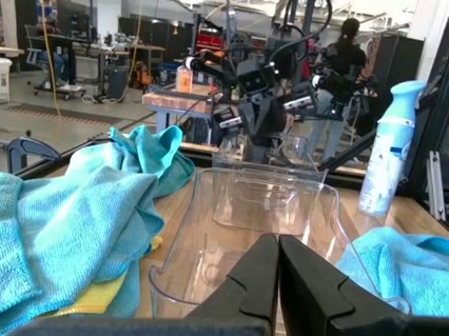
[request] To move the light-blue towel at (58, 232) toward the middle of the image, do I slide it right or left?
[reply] right
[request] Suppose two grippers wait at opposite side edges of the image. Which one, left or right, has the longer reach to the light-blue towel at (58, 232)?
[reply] right
